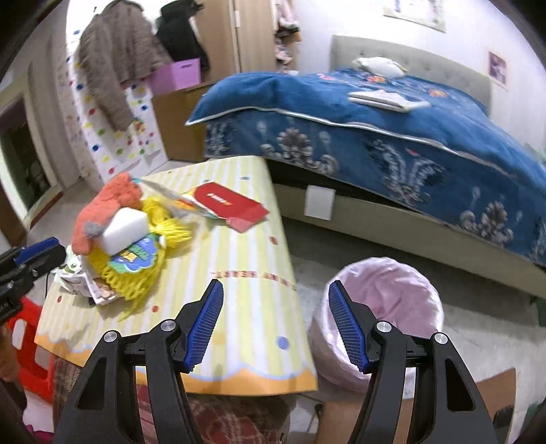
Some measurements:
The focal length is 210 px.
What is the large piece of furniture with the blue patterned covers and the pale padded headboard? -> It is a bed.
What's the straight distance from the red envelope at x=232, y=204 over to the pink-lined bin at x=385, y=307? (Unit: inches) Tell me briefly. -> Approximately 17.5 in.
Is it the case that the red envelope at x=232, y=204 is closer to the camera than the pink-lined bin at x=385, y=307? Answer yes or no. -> yes
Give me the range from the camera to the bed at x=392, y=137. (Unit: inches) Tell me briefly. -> The camera is 14.8 in from the bed at x=392, y=137.
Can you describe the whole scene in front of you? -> You are in a bedroom, facing a table with a striped, flowered cover that has a pile of cloths, something white and a flat red item on it. A round tub with a light pink lining stands on the grey floor beside the table, and a bed with blue patterned bedding is behind it. Clothes hang at the back left, and your black gripper fingers reach in from the bottom of the view.
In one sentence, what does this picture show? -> It shows a bedroom with a cloth-covered table holding a pile of items, a pink-lined tub on the floor, and a bed with blue bedding, seen past your black gripper fingers.
